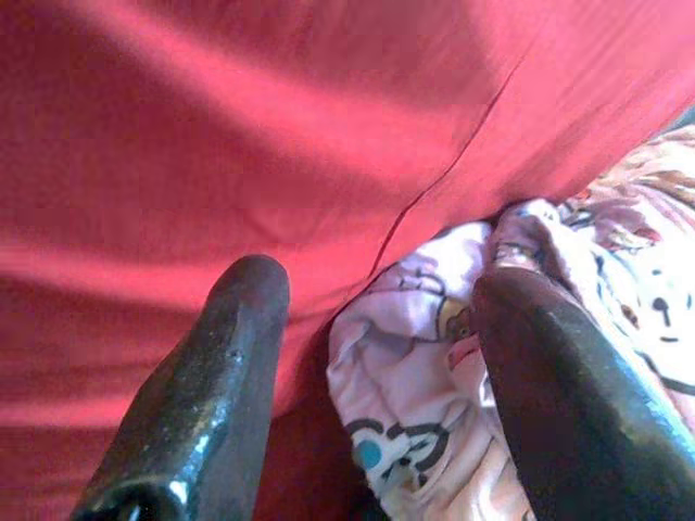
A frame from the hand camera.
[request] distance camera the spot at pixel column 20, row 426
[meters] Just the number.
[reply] 0.184
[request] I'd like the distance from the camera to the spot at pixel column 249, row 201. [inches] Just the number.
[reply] 5.9
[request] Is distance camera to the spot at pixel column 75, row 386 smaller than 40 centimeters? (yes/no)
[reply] Yes.
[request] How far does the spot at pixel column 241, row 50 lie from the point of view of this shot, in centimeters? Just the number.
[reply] 10.8
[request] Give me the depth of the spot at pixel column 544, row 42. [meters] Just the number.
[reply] 0.193
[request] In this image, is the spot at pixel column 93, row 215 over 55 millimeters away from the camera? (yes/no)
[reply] Yes.
